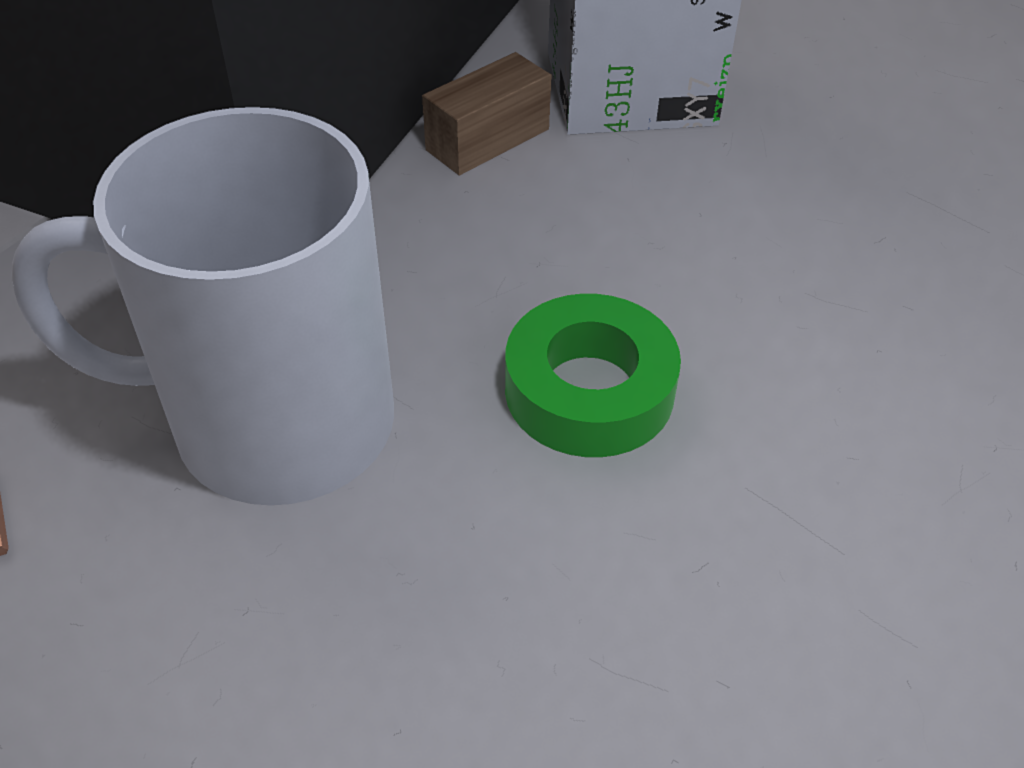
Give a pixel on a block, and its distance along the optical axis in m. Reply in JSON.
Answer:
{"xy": [486, 112], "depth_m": 0.460}

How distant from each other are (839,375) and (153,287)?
24.2cm

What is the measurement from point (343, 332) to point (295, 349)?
0.63 inches

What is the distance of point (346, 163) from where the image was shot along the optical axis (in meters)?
0.324

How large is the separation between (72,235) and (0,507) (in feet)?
0.325

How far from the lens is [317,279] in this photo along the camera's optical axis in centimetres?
29.5

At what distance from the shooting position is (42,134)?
410 mm

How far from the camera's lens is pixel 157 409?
38.4cm

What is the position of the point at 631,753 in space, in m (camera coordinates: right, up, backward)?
(0.033, -0.103, -0.304)

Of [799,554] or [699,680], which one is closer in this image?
[699,680]

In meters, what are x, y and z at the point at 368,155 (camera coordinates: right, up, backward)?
(-0.060, 0.096, -0.459)

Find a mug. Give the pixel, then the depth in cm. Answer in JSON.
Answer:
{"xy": [247, 339], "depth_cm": 29.9}

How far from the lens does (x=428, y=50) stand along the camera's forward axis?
48.1 centimetres

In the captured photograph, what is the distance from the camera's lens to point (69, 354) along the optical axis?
351mm

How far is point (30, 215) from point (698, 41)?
28.8 cm

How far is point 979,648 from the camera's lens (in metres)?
0.326

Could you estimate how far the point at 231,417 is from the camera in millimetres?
324

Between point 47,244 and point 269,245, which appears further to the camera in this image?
point 269,245

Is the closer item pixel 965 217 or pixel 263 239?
pixel 263 239
